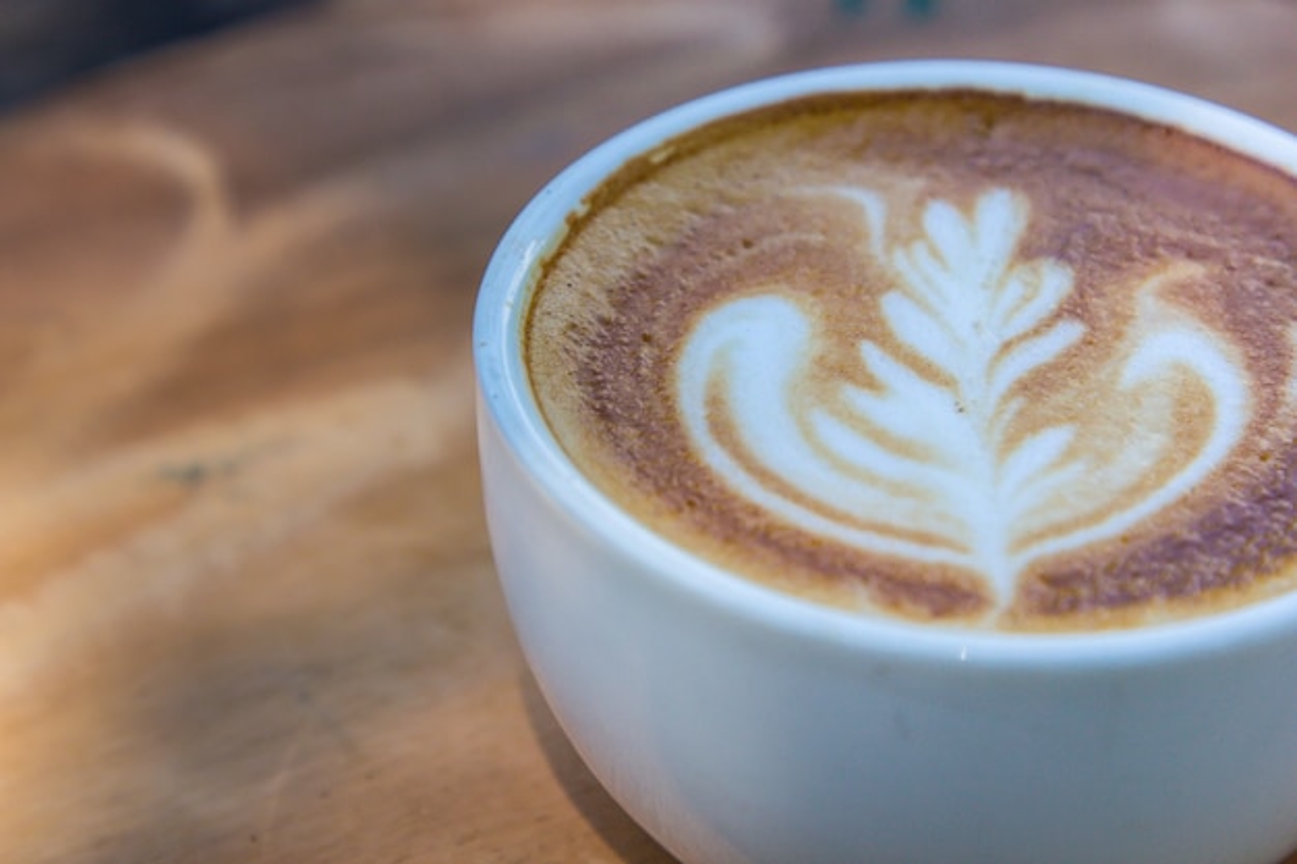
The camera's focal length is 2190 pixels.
the white foam swirl near 952,405 distance from lens (cm): 22
the white foam swirl near 952,405 length estimate (cm): 6
